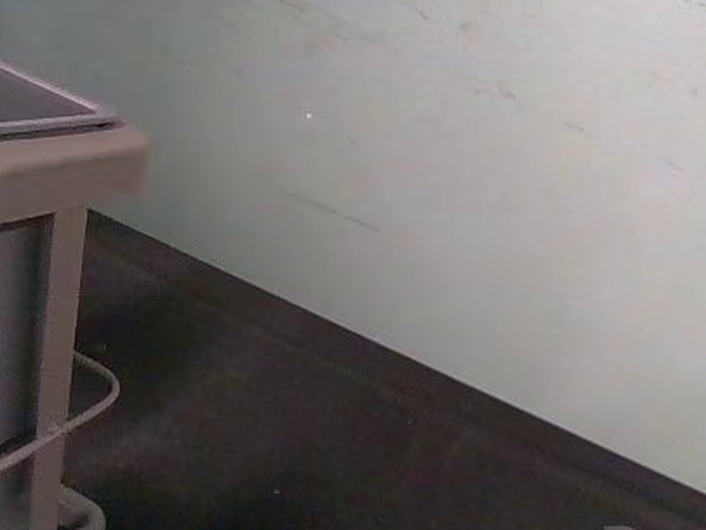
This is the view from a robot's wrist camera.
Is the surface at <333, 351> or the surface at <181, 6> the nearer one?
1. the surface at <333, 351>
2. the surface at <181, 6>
1

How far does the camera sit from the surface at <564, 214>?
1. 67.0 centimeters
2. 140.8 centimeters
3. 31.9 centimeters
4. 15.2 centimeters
1

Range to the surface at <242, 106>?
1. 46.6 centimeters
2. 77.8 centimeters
2

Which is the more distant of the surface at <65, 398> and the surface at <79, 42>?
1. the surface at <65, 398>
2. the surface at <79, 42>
2

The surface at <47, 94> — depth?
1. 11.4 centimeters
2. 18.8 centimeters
2

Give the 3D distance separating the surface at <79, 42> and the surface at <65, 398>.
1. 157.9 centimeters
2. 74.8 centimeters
2

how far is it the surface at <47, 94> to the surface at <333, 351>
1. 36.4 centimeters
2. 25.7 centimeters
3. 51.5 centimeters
2

